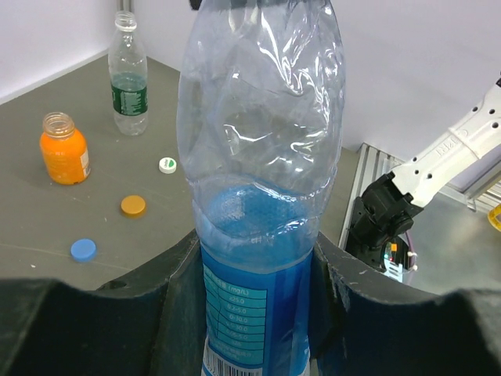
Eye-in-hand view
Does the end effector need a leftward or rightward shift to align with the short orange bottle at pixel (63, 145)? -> Pretty sure it's left.
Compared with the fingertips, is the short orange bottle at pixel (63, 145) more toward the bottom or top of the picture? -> The short orange bottle at pixel (63, 145) is nearer the top of the picture than the fingertips.
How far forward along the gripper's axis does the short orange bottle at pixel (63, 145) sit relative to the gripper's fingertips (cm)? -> Around 26.0 cm forward.
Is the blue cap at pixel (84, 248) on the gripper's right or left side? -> It's left for the blue cap at pixel (84, 248).
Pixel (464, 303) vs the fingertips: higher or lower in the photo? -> Pixel (464, 303) is lower in the photo.
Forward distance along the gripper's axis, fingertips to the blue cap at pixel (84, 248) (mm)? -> 134 mm.
